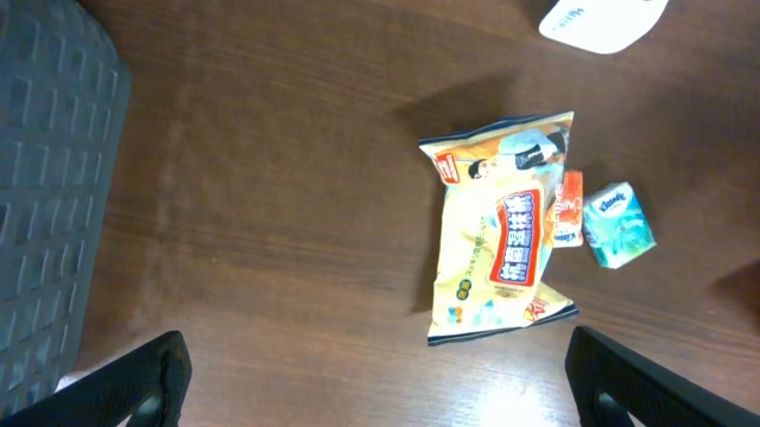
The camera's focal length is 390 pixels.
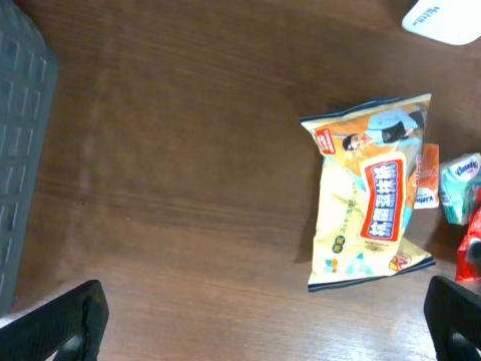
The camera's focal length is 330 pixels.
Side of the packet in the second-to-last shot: right.
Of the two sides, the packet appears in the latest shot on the right.
